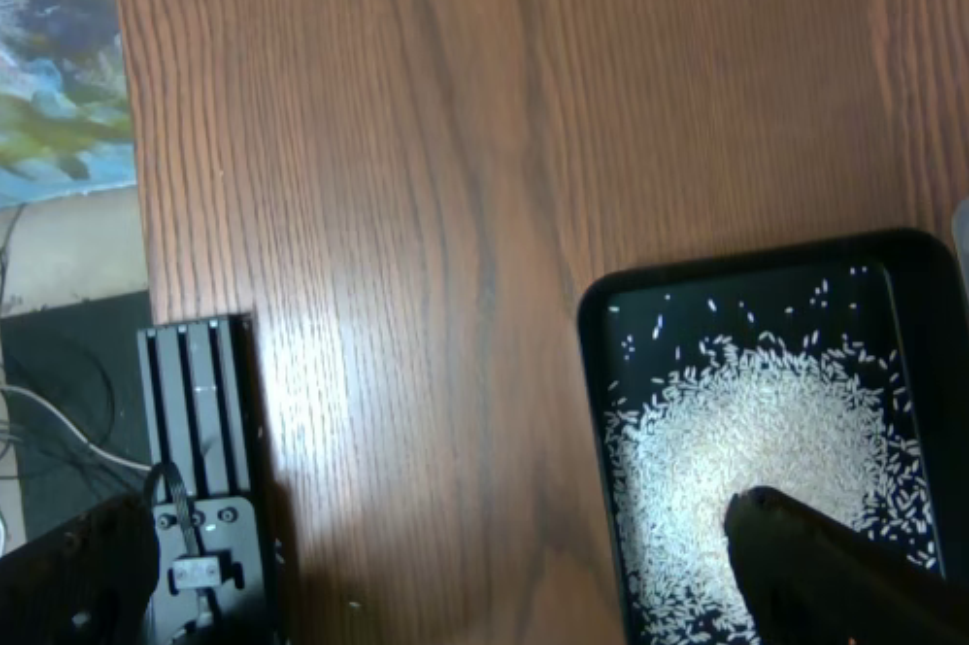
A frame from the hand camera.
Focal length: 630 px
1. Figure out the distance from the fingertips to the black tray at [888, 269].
34.7cm.
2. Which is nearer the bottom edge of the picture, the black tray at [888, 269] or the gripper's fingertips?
The gripper's fingertips.
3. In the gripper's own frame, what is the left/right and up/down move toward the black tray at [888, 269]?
24.3cm to the right; 6.0cm down.
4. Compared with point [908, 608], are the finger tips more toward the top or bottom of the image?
Top.
